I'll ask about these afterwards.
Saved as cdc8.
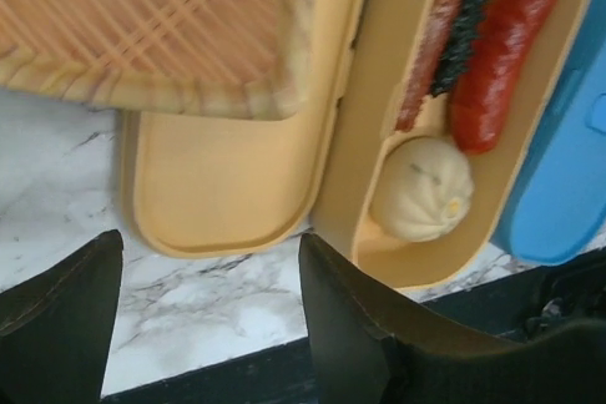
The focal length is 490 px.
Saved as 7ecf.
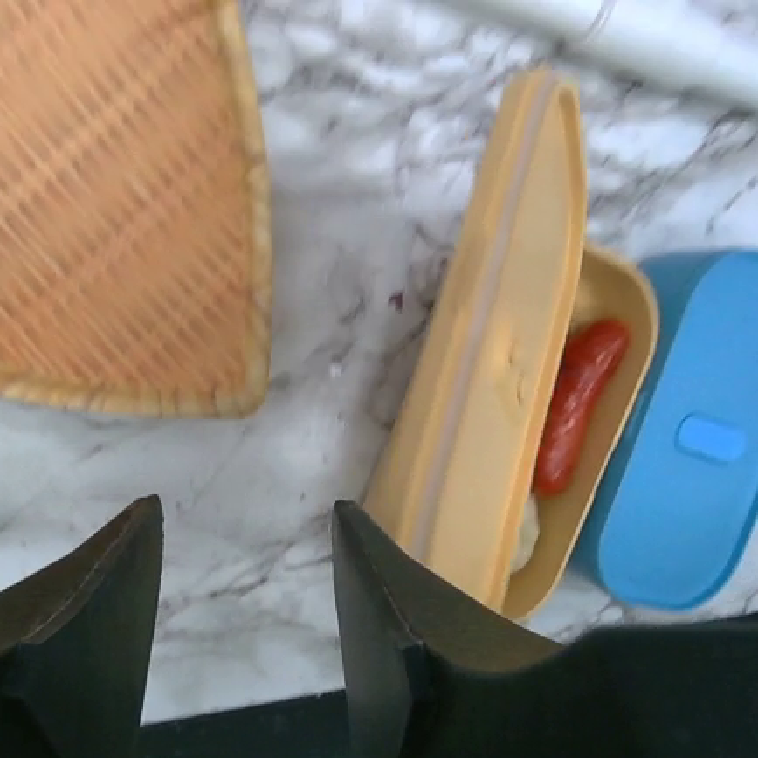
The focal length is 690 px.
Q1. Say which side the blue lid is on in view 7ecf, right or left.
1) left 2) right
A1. 2)

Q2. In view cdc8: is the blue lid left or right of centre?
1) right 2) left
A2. 1)

